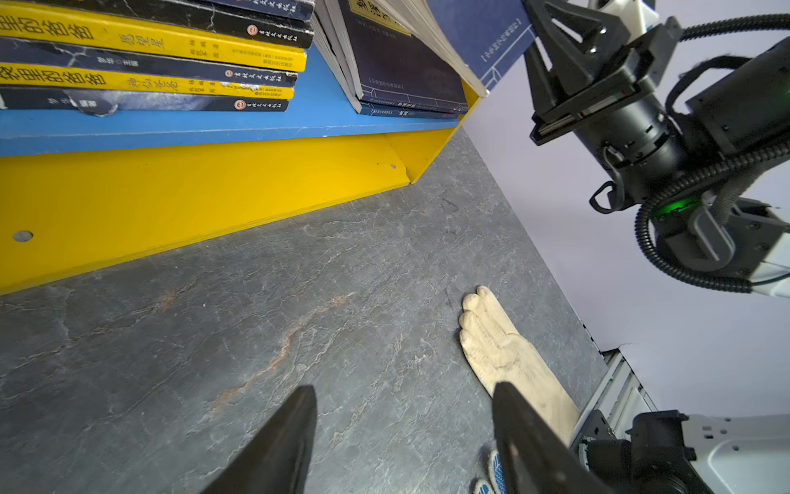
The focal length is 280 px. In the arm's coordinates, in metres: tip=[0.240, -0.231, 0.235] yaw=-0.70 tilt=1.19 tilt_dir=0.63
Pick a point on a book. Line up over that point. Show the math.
Book: pixel (94, 101)
Spot straight below the gripper: (269, 448)
Gap right in the image: about -0.159 m
Gap up in the image: about 0.136 m
Image right, in the arm's axes = (cos(yaw), sin(yaw)) = (cos(-0.70), sin(-0.70)) = (0.765, -0.644)
Image up, in the arm's axes = (-sin(yaw), cos(yaw)) = (0.644, 0.765)
Move = gap right * image right + gap up * image up = -0.159 * (0.765, -0.644) + 0.136 * (0.644, 0.765) = (-0.034, 0.206) m
Target = tip + move = (0.240, -0.231) + (-0.034, 0.206) = (0.206, -0.025) m
Distance to move = sqrt((-0.034)^2 + 0.206^2) = 0.209 m
Lined up before moving (within 0.02 m)? 0.209 >= 0.02, so no
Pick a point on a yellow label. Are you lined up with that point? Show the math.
Yellow label: pixel (210, 48)
Spot straight below the gripper: (269, 448)
Gap right in the image: about -0.116 m
Gap up in the image: about 0.168 m
Image right, in the arm's axes = (cos(yaw), sin(yaw)) = (cos(-0.70), sin(-0.70)) = (0.765, -0.644)
Image up, in the arm's axes = (-sin(yaw), cos(yaw)) = (0.644, 0.765)
Move = gap right * image right + gap up * image up = -0.116 * (0.765, -0.644) + 0.168 * (0.644, 0.765) = (0.019, 0.203) m
Target = tip + move = (0.240, -0.231) + (0.019, 0.203) = (0.259, -0.028) m
Distance to move = sqrt(0.019^2 + 0.203^2) = 0.204 m
Lined up (within 0.02 m)? 0.204 >= 0.02, so no
